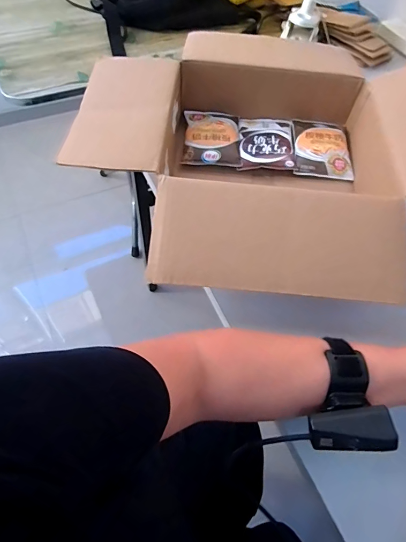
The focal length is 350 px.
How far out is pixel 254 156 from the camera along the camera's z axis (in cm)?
58.9

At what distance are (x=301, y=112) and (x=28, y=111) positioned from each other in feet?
5.029

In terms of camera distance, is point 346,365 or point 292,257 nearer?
point 346,365

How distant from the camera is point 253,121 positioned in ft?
2.092

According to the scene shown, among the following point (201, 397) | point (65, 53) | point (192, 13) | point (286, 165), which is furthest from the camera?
point (192, 13)

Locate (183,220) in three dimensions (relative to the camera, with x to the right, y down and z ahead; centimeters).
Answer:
(-2.2, -5.9, 41.1)

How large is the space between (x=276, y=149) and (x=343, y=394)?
1.357ft

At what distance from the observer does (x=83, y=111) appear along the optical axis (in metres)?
0.506

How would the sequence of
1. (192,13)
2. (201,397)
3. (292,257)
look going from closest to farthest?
(201,397)
(292,257)
(192,13)

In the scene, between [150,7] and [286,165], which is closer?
[286,165]

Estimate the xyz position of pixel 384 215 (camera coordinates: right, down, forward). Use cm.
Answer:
(21.0, -6.4, 40.9)

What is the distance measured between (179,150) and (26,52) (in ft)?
1.525

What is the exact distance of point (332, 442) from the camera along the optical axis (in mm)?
311

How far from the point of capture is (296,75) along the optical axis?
0.598 meters

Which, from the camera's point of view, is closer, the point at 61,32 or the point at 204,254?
the point at 204,254

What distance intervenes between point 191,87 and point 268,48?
172 millimetres

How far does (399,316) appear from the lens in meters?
0.460

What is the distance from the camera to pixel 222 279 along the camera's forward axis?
0.395 m

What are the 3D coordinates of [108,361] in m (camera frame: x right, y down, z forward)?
(-0.075, 0.072, 0.279)

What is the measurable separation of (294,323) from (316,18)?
0.733m

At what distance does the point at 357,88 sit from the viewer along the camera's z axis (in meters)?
0.590

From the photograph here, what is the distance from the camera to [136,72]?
0.520m

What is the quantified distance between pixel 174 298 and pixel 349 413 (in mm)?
1061
